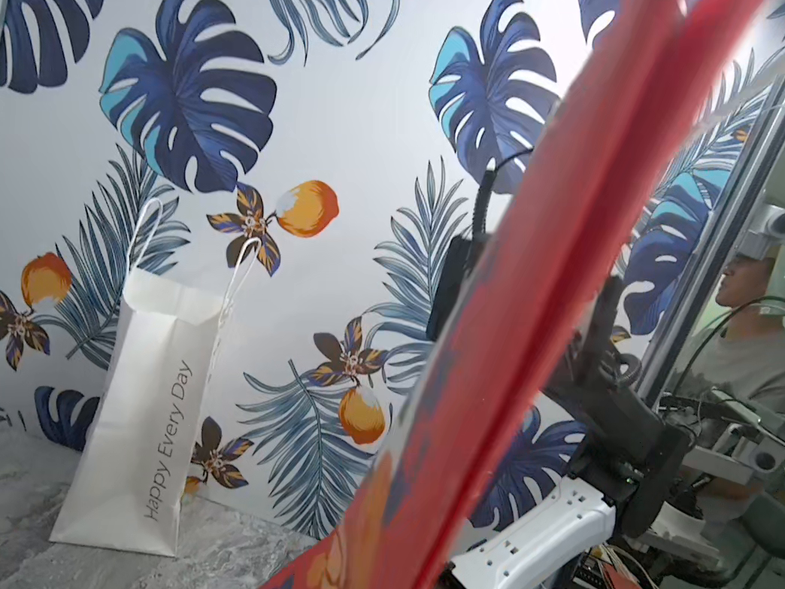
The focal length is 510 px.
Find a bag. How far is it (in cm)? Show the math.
Pixel: (122, 500)
Edges: (112, 547), (175, 282)
Size in the image = sqrt((175 - 112)**2 + (547 - 282)**2) = 272 px
Real size ~ 33.2 cm
Depth = focal length * real size / size in the image = 510 * 33.2 / 272 = 62.2 cm
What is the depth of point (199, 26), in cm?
67.9
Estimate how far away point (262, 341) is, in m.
0.770
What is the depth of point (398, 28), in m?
0.665
